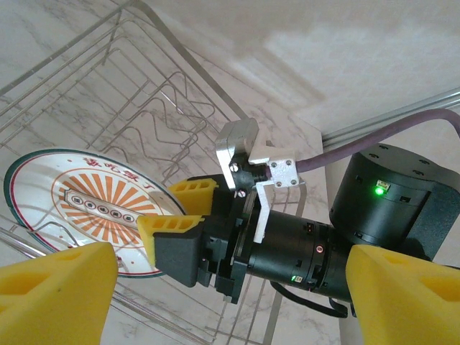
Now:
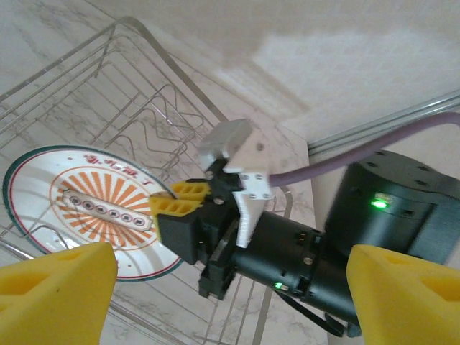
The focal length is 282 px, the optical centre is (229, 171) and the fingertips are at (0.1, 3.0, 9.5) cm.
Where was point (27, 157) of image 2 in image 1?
[26, 159]
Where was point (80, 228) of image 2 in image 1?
[84, 226]
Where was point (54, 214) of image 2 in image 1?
[57, 212]
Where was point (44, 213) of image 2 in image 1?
[48, 211]
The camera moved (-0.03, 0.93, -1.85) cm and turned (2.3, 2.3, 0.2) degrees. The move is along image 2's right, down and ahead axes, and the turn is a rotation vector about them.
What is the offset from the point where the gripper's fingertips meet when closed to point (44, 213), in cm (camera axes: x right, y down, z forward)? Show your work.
Match in image 1: (48, 211)
Lens distortion: small, but the shift is too small to rely on once the turn is undone
Estimated depth ≈ 28.6 cm
Right of the camera ≈ -18.9 cm
Down from the camera ≈ 4.4 cm
Offset = (right, down, depth) - fingertips = (-18.9, 4.4, 28.6) - (0.1, 3.0, 9.5) = (-19.0, 1.4, 19.1) cm
Between the fingers? no
